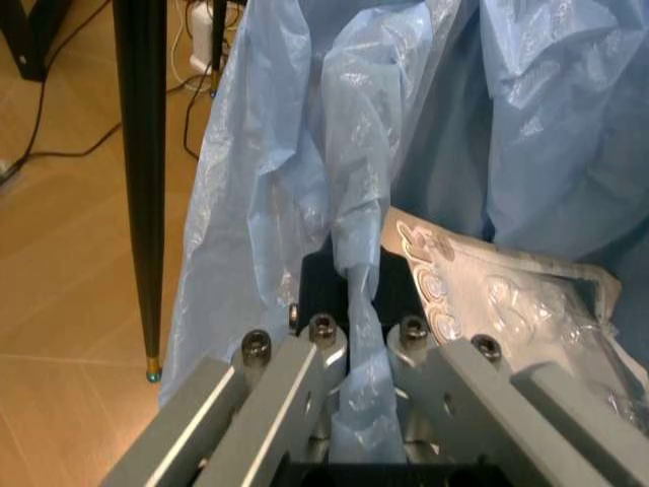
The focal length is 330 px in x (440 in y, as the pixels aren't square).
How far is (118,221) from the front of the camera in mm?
899

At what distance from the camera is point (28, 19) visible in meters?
1.00

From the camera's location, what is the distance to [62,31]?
3.670 ft

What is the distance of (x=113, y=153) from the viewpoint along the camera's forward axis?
0.98 meters

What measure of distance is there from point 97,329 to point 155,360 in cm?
19.2

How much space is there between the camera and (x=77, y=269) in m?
0.82

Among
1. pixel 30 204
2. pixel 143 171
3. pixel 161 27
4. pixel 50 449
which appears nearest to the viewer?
pixel 161 27

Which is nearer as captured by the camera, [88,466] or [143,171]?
[143,171]

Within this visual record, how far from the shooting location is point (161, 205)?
0.45 m

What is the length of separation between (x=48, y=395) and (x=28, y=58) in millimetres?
758

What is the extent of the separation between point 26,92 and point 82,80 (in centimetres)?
14.7

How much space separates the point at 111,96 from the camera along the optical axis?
1063mm

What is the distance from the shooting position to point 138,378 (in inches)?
29.81

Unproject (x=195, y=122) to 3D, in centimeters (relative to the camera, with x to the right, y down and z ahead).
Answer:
(-43.0, -32.0, 111.2)

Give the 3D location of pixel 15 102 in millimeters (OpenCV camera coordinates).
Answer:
(-905, -323, 964)

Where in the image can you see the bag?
[353,253]

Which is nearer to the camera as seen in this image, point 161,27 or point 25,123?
point 161,27

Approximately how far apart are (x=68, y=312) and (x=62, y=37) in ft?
2.59
